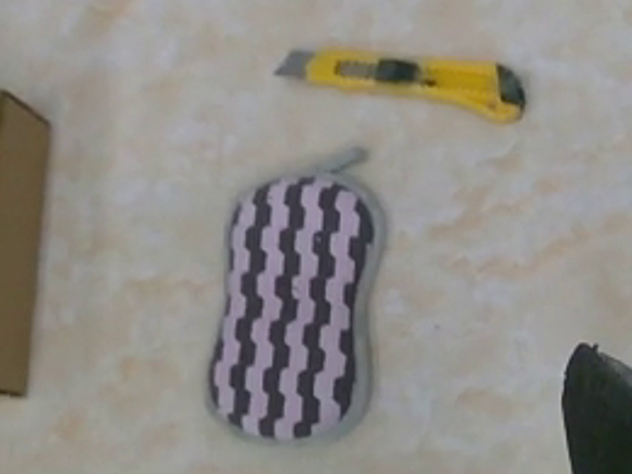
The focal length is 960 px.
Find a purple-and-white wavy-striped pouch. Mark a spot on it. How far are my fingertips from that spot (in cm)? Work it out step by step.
Where the fingertips would meet: at (277, 368), depth ≈ 14.9 cm
Purple-and-white wavy-striped pouch: at (305, 232), depth ≈ 52.1 cm
Ahead = object depth - fingertip depth = 52.1 - 14.9 = 37.2 cm
Right of the fingertips ≈ 0.6 cm
Down from the fingertips ≈ -2.4 cm
Distance = √(ahead² + right² + down²) = √(37.2² + 0.6² + (-2.4)²) = 37.3 cm
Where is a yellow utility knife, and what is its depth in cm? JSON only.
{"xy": [482, 86], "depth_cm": 52.2}
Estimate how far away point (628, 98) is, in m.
0.50
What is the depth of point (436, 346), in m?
0.50
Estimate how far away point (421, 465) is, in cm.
48.4
